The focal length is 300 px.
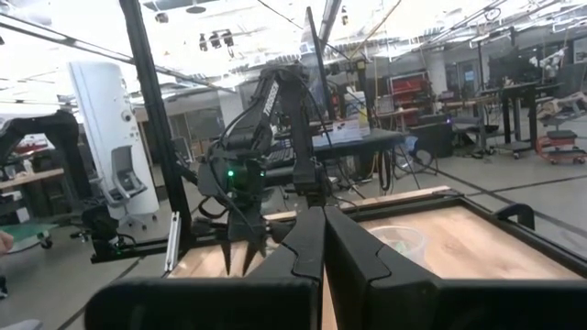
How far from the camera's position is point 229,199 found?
482 millimetres

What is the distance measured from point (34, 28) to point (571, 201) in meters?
5.003

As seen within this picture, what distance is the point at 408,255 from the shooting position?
432 mm

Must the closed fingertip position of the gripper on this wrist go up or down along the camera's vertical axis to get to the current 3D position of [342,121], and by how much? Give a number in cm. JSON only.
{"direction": "up", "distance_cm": 23.2}

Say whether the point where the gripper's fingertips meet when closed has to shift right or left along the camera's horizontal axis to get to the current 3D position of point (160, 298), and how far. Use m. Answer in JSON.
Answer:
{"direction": "left", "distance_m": 0.026}

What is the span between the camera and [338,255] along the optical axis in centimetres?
8.0

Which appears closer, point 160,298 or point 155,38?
point 160,298

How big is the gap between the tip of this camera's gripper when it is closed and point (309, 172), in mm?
636

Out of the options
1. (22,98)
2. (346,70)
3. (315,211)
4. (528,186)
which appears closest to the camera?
(315,211)

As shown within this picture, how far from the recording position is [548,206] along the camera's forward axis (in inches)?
90.92

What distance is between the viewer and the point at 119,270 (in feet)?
8.481

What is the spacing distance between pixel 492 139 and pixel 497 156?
0.246 metres

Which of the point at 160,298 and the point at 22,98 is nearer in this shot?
the point at 160,298

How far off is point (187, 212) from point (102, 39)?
348.2 cm

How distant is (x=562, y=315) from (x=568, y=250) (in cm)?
60.2

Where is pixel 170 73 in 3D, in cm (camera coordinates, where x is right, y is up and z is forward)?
(-184.2, 138.0, 439.9)

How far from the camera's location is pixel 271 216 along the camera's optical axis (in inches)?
35.41

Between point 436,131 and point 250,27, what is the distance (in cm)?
301.6

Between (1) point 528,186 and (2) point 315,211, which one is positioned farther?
(1) point 528,186

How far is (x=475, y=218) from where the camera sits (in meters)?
0.672

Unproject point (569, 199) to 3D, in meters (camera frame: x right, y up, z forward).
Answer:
(2.211, -0.263, 2.370)

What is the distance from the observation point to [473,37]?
14.526 ft

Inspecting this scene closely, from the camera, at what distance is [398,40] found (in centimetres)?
447.3

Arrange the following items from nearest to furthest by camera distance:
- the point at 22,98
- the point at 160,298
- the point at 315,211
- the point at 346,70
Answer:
the point at 160,298, the point at 315,211, the point at 346,70, the point at 22,98

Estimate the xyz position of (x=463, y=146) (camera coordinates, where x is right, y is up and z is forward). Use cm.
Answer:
(240.8, 29.1, 420.4)

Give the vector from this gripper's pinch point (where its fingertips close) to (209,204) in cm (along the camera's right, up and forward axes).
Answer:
(-16.2, -5.0, 42.5)

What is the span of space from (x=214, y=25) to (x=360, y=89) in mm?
3537
